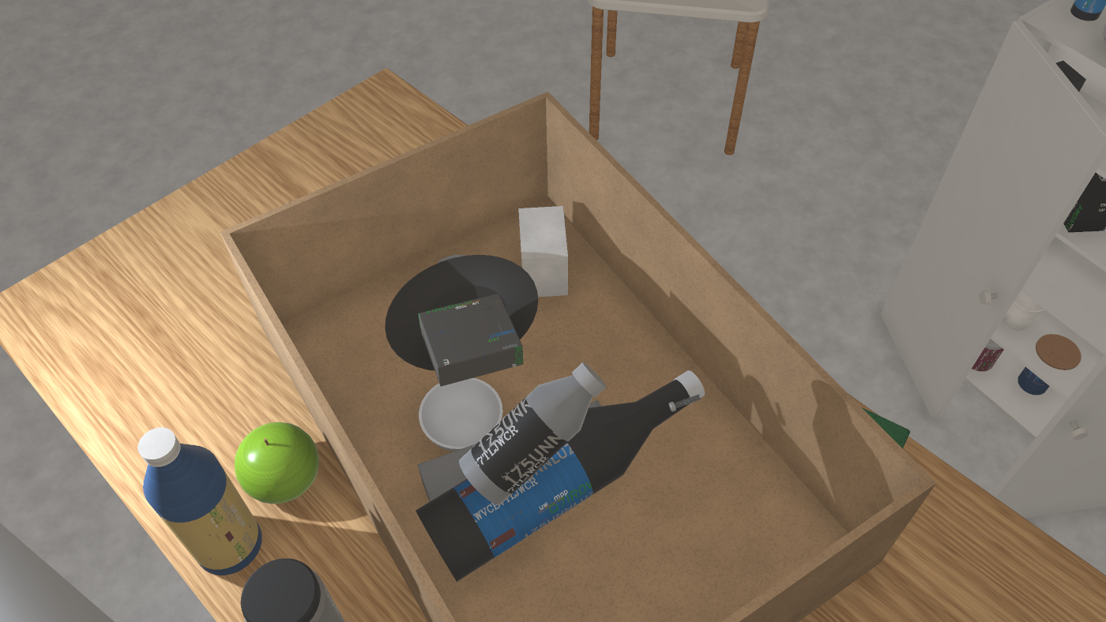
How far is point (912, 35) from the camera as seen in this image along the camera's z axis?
287.6 centimetres

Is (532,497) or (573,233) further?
(573,233)

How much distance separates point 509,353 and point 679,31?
2.251 metres

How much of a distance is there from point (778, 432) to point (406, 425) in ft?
1.291

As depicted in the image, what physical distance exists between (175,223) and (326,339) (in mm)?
290

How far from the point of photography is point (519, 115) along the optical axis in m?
1.066

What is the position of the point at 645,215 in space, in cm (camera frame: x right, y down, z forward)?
(9.9, -10.2, 98.7)

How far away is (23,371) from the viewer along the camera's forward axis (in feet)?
3.449

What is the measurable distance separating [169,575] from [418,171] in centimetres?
122.9

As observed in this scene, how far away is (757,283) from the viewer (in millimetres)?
2284

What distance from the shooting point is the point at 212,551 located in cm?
85.8

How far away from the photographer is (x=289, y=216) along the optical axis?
0.976 metres

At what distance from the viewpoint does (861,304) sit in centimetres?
224.2

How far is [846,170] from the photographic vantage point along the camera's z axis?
99.27 inches

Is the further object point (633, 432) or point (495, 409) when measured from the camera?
point (495, 409)

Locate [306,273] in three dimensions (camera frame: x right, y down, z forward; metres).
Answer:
(-0.280, -0.043, 1.049)

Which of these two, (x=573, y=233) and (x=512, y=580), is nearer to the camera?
(x=512, y=580)

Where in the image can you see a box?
[470,339]
